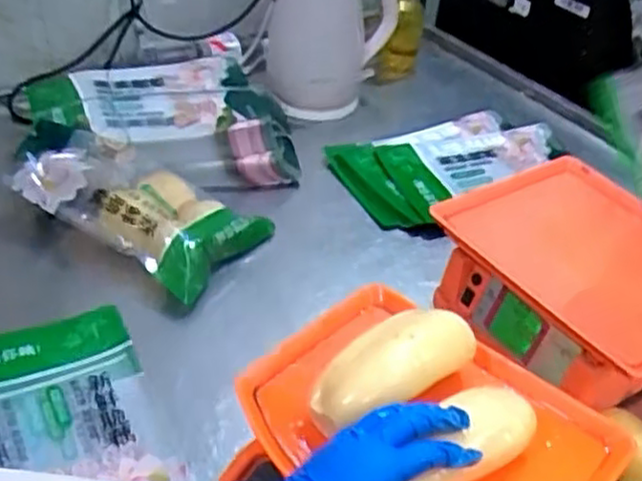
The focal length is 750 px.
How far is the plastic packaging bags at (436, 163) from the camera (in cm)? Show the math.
Edges: (339, 181), (550, 132)
True span ≈ 32.2 cm
Span in the image = sqrt((550 - 339)^2 + (181 - 132)^2) = 217 px
Distance from the camera = focal length * true span / span in the image = 750 * 32.2 / 217 = 111.3 cm
